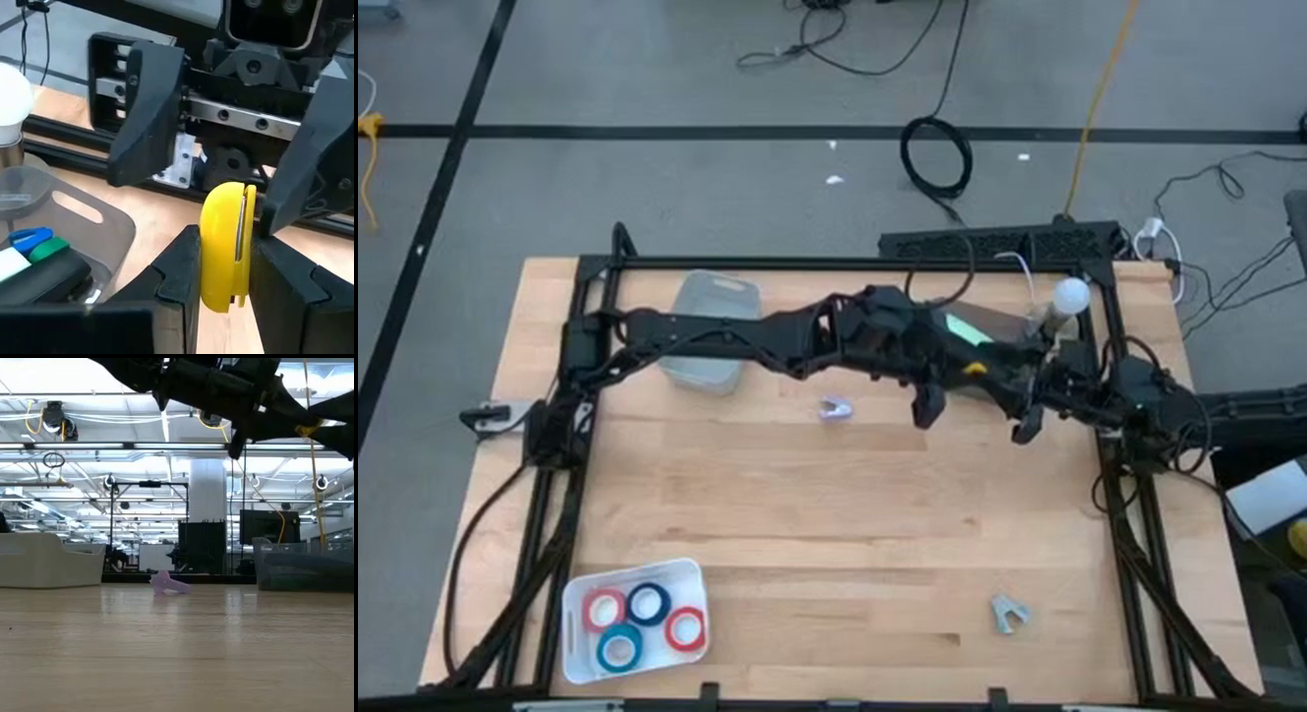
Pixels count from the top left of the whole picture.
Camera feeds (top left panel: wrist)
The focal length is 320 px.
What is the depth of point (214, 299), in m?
0.09
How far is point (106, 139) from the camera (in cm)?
45.0
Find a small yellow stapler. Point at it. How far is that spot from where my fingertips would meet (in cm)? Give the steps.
Where the fingertips would meet: pixel (220, 236), depth ≈ 11.0 cm
Small yellow stapler: pixel (225, 245), depth ≈ 9.3 cm
Forward = object depth - fingertip depth = 9.3 - 11.0 = -1.7 cm
Right of the fingertips ≈ 0.0 cm
Down from the fingertips ≈ 0.0 cm
Straight-line distance = √(forward² + right² + down²) = √((-1.7)² + 0.0² + 0.0²) = 1.7 cm
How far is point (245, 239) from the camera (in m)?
0.09
